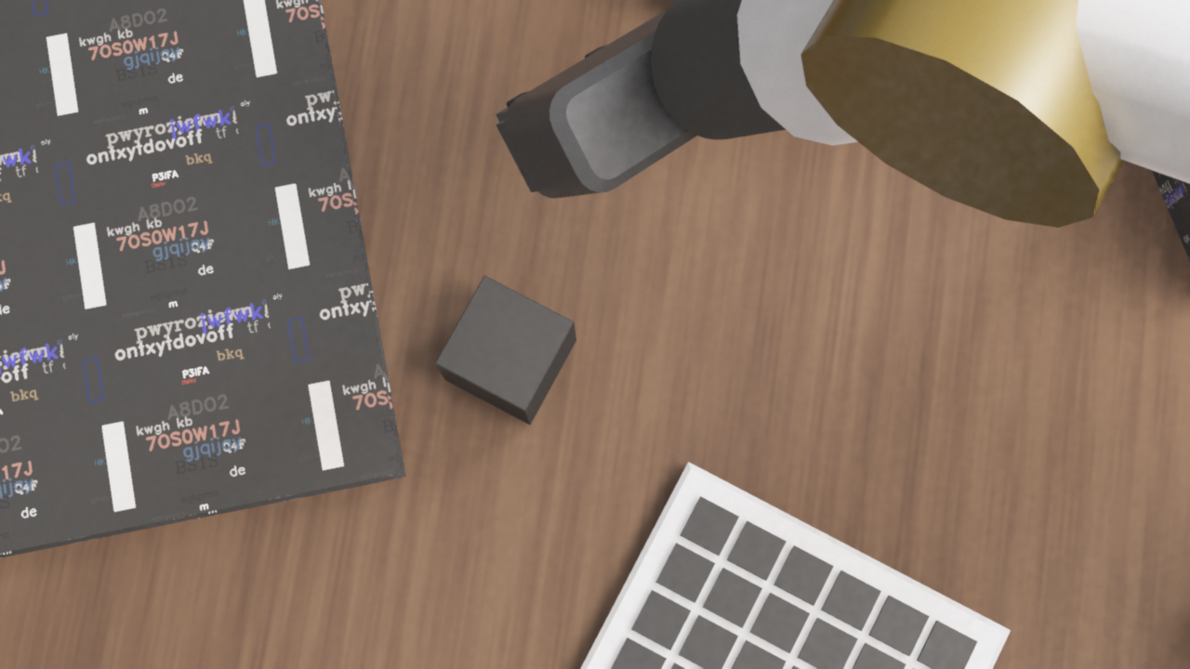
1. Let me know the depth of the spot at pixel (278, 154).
62.9 cm
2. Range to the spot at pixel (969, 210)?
63.6 cm
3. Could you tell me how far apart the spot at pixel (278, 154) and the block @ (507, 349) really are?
12.2 cm
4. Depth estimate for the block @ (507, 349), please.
59.0 cm
